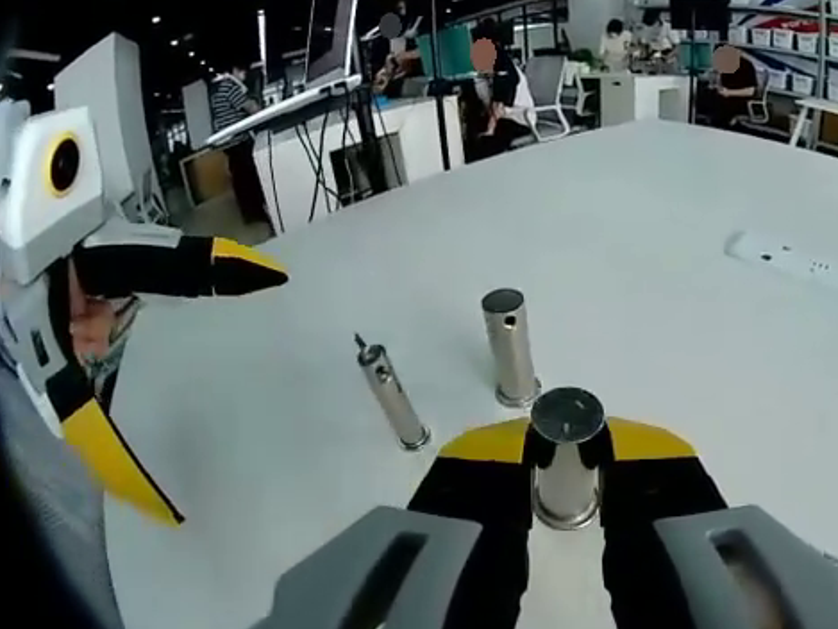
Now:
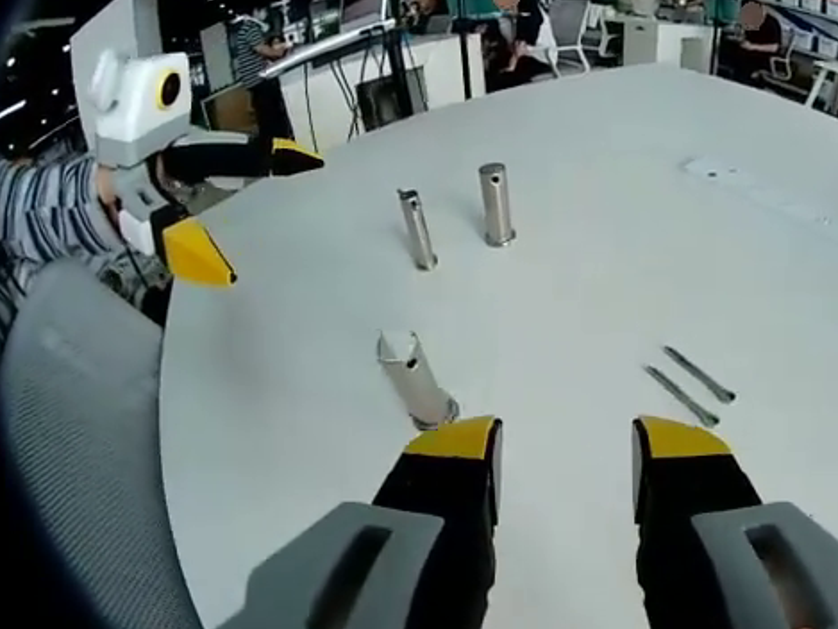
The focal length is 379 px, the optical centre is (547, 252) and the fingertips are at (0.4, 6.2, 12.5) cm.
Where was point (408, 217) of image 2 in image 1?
[376, 390]
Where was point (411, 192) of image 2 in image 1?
[377, 350]
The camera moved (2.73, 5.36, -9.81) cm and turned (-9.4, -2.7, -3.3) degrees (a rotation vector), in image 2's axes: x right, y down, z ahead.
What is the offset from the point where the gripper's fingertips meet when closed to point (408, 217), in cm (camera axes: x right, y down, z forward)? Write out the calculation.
Match in image 1: (376, 390)
Lens distortion: too large to triangulate
Depth: about 25.1 cm
Right of the camera: about -9.7 cm
Down from the camera: about -2.5 cm
Offset = (right, down, depth) - fingertips = (-9.7, -2.5, 25.1) - (0.4, 6.2, 12.5) = (-10.1, -8.7, 12.6) cm
Between the fingers? no
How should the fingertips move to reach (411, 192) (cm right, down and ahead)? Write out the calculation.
Match in image 1: (377, 350)
Lens distortion: too large to triangulate
Depth: about 24.8 cm
Right of the camera: about -9.4 cm
Down from the camera: about -4.2 cm
Offset = (right, down, depth) - fingertips = (-9.4, -4.2, 24.8) - (0.4, 6.2, 12.5) = (-9.8, -10.4, 12.3) cm
Between the fingers? no
